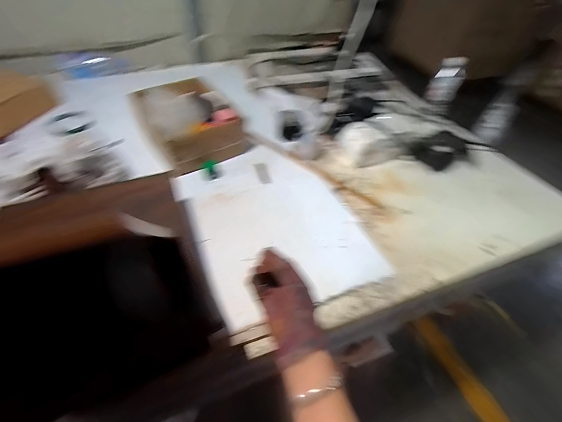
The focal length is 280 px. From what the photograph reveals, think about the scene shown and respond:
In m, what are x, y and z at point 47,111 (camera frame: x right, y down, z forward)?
(-0.859, -0.366, 1.044)

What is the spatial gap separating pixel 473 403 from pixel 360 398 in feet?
1.660

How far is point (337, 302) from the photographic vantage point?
0.589 m

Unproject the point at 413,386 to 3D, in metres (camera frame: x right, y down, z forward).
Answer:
(0.642, 0.850, 1.379)

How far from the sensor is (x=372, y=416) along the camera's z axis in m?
1.385

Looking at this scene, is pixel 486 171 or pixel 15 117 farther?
pixel 15 117

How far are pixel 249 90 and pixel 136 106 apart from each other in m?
0.502

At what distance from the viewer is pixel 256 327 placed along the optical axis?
1.758 ft

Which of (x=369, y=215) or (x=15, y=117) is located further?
(x=15, y=117)

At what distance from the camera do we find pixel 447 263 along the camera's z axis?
672 millimetres

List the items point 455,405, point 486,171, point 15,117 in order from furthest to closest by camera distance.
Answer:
point 455,405, point 15,117, point 486,171

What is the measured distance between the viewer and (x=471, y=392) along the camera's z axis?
1273 mm

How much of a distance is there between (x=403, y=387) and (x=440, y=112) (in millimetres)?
1301

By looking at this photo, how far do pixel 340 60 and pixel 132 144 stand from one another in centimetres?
102.4

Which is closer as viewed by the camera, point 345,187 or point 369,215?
point 369,215

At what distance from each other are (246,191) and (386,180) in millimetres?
439

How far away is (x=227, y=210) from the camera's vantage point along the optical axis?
0.776m

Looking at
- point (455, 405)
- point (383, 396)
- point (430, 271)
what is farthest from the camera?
point (383, 396)

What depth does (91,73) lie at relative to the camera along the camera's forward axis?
1.413m

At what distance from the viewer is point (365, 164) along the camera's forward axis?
936 mm

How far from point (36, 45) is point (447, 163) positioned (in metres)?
1.779

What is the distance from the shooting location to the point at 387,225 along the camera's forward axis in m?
0.758

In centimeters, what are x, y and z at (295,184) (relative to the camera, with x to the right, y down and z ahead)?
(4.4, -7.9, 84.0)
